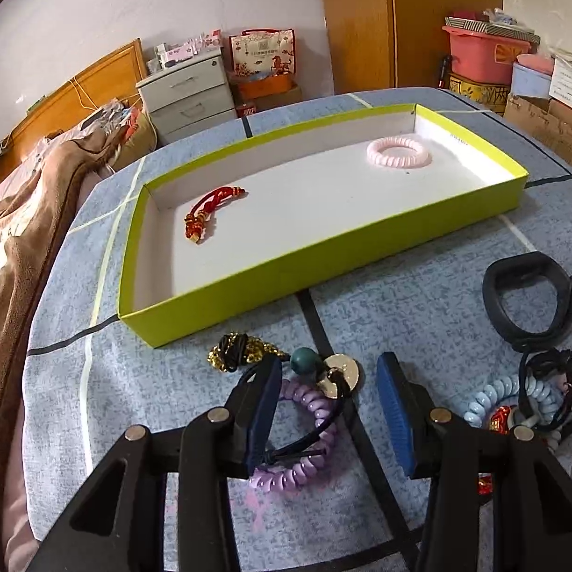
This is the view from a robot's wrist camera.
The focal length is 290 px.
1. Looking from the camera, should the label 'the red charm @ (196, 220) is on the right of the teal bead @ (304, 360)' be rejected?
yes
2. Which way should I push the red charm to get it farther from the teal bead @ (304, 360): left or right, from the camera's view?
left
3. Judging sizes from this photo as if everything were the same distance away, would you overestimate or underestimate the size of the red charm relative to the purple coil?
underestimate
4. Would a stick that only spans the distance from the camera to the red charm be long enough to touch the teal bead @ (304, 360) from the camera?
yes
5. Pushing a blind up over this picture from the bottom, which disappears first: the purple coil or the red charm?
the purple coil
